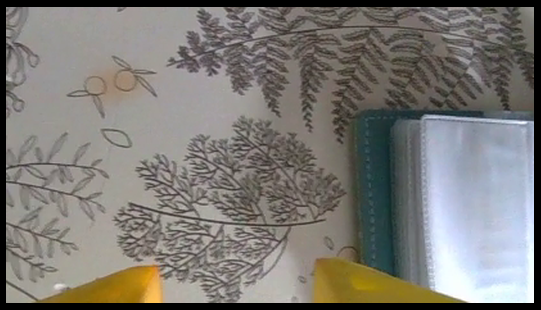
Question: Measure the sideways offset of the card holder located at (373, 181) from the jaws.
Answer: Right: 0.047 m.

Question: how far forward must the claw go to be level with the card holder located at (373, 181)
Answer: 0.074 m.

